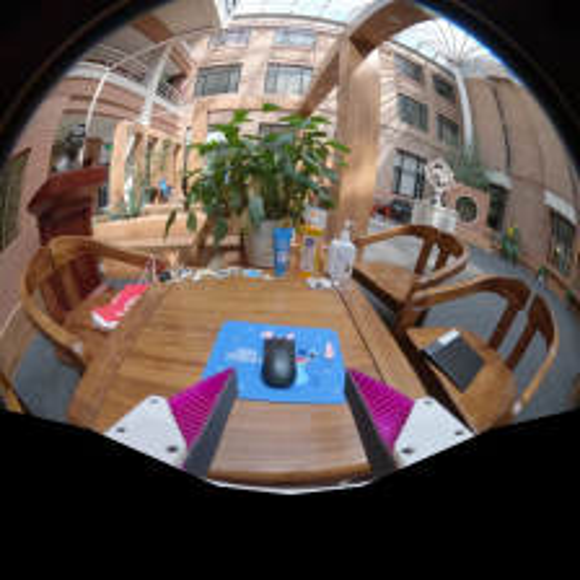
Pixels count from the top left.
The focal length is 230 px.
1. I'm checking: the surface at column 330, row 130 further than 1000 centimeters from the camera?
No.
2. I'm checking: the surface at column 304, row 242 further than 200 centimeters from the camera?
No.
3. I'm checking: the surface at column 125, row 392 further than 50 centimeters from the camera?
No.
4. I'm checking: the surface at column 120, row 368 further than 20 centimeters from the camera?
Yes.
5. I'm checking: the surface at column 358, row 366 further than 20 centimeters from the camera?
Yes.
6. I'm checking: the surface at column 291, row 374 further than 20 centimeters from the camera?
Yes.
